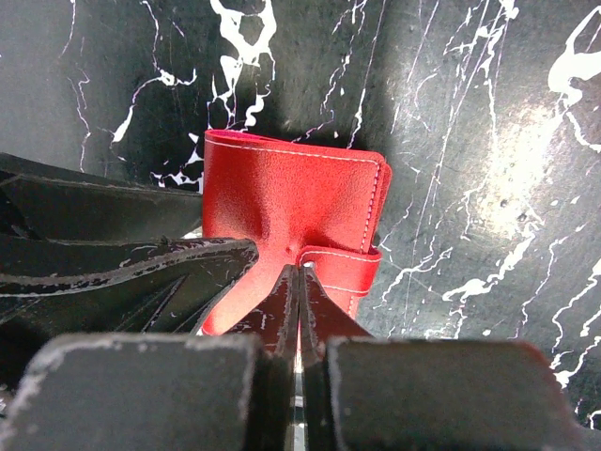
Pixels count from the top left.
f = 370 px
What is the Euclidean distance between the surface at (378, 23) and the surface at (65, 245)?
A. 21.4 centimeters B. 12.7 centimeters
B. 12.7 centimeters
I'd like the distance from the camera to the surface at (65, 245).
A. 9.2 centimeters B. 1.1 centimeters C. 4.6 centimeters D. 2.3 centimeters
A. 9.2 centimeters
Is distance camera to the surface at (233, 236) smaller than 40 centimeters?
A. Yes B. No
A. Yes
